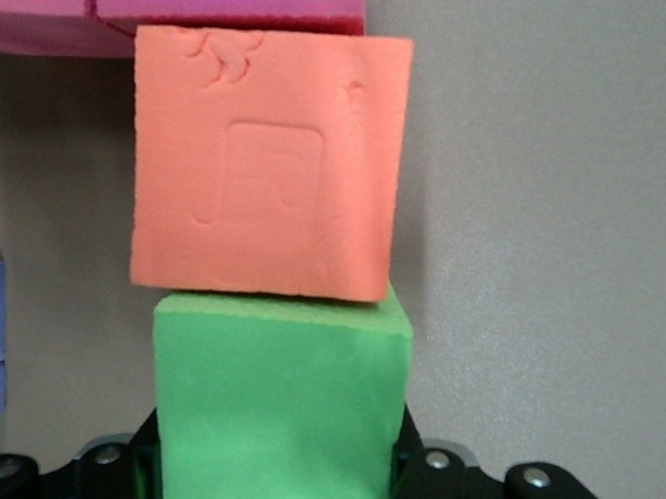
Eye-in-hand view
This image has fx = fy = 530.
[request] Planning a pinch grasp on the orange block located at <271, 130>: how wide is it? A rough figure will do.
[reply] 6 cm
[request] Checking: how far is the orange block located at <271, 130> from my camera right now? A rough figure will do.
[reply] 12 cm
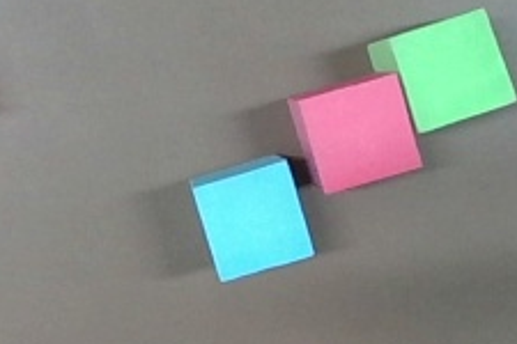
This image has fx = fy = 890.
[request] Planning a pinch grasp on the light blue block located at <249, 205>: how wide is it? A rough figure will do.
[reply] 6 cm
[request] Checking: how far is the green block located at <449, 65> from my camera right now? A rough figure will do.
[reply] 53 cm
